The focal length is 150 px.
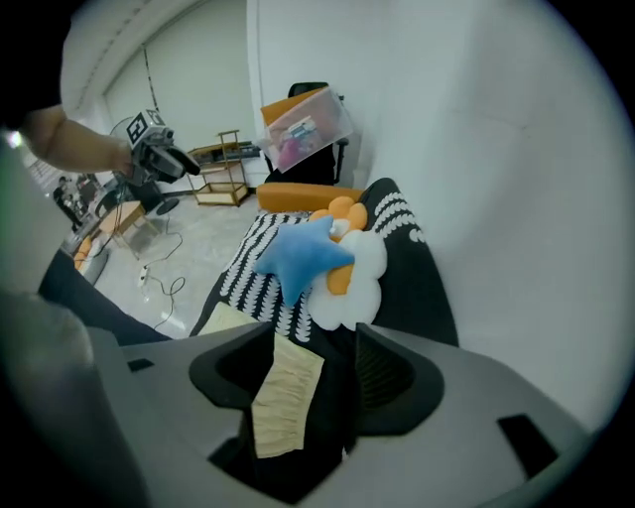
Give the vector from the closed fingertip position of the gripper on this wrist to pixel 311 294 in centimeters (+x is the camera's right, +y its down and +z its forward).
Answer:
(-1.3, 8.3, 37.4)

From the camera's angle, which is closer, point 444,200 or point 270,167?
point 444,200

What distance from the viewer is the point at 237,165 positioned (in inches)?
61.76

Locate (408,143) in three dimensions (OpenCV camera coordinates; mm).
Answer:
(332, -400, 423)

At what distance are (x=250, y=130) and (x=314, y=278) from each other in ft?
5.83

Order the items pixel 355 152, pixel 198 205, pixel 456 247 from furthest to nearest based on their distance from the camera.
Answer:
pixel 198 205 → pixel 355 152 → pixel 456 247

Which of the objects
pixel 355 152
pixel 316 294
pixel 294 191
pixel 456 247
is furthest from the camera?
pixel 355 152

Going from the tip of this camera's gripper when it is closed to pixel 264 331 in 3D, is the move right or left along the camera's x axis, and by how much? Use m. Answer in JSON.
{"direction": "left", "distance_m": 0.023}

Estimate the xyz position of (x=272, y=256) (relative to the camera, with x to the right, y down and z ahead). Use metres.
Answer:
(-0.149, 0.012, 0.484)

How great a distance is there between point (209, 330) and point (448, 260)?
2.224 feet

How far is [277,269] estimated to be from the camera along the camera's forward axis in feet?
1.56

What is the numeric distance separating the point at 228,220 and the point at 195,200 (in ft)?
3.56

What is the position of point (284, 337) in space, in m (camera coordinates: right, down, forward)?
(-0.101, 0.259, 0.416)

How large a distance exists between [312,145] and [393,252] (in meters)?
0.87

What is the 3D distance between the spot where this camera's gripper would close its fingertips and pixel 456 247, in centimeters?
30.1

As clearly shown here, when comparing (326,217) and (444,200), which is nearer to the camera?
(444,200)

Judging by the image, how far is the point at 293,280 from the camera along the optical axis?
17.60 inches

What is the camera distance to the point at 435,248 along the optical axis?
0.29 meters

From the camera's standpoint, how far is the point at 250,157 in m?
1.46

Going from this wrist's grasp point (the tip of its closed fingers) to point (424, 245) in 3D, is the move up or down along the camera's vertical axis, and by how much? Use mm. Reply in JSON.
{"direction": "up", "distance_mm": 71}

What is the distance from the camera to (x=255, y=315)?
0.46 m

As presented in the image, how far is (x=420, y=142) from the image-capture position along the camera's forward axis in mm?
346

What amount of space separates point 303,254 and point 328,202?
41.0 cm

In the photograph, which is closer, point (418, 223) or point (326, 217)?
point (418, 223)

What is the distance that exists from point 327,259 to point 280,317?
0.24 meters

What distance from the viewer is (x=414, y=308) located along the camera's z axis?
0.26m

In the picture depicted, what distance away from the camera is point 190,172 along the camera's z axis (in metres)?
0.26
